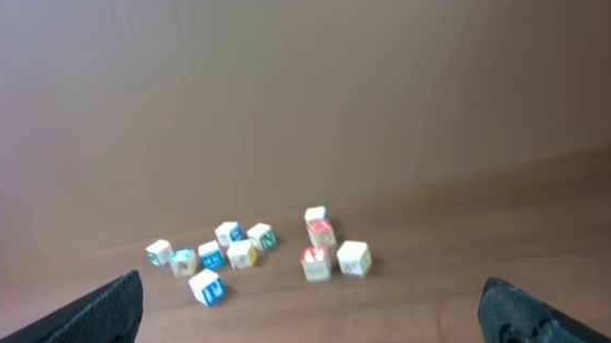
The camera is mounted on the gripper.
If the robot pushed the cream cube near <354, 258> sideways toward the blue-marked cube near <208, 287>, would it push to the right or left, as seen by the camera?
left
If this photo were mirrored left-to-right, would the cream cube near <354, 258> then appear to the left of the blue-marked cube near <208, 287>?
yes
